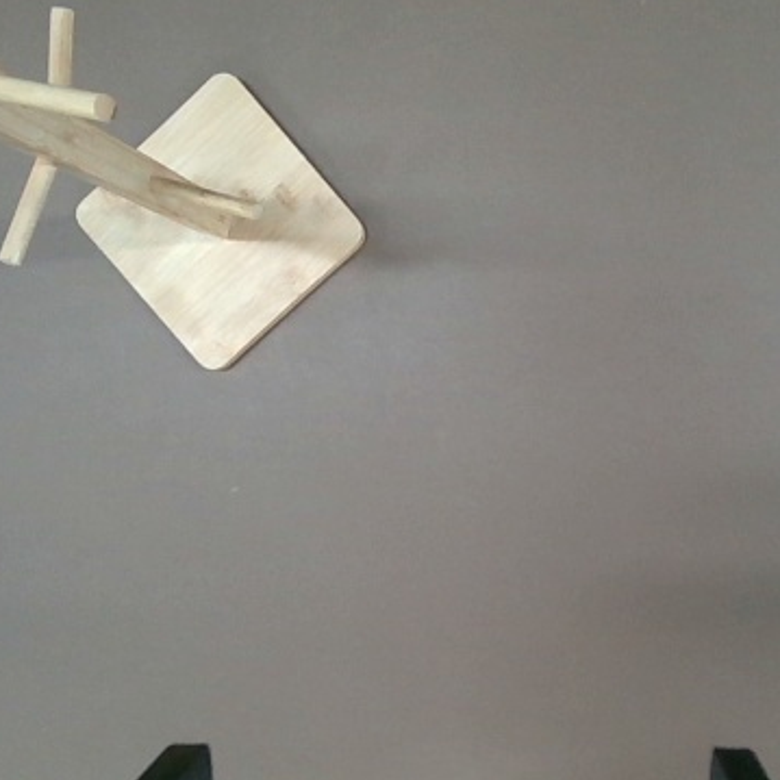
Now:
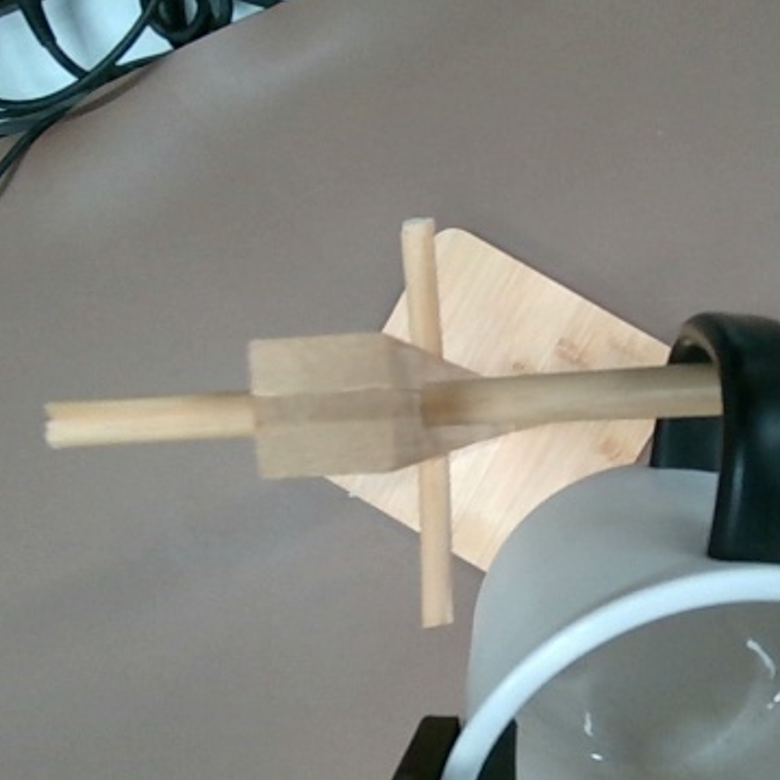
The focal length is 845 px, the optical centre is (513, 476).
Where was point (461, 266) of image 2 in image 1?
[226, 104]
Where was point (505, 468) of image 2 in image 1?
[211, 264]
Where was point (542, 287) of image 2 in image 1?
[278, 140]
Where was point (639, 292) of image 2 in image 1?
[351, 169]
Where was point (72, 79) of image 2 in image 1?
out of view
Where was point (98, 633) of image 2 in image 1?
out of view
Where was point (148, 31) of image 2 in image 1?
out of view
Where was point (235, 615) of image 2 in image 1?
out of view
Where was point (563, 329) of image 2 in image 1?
[285, 176]
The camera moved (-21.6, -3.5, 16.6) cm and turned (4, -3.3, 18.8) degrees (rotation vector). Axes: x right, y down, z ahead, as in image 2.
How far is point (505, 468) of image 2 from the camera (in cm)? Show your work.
Same point in image 1: (211, 264)
Lens distortion: small
Without the rotation = (211, 264) rotated by (-4, 3.3, -18.8) degrees = (226, 425)
Disparity in x = 226 - 505 = -279 px
Pixels from centre = 226 - 513 = -287 px
Depth = (focal length * move right - pixels from centre * move ahead) / disparity = (845 * (-21.6) - (-287) * 16.6) / (-279) = (-18252 - (-4764.2)) / (-279) = -13487.8 / (-279) = 48.3 cm
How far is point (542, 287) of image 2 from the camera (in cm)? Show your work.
Same point in image 1: (278, 140)
Lens distortion: small
Without the rotation = (278, 140) rotated by (-4, 3.3, -18.8) degrees = (251, 292)
Disparity in x = 251 - 542 = -291 px
Pixels from centre = 251 - 513 = -262 px
Depth = (focal length * move right - pixels from centre * move ahead) / disparity = (845 * (-21.6) - (-262) * 16.6) / (-291) = (-18252 - (-4349.2)) / (-291) = -13902.8 / (-291) = 47.8 cm
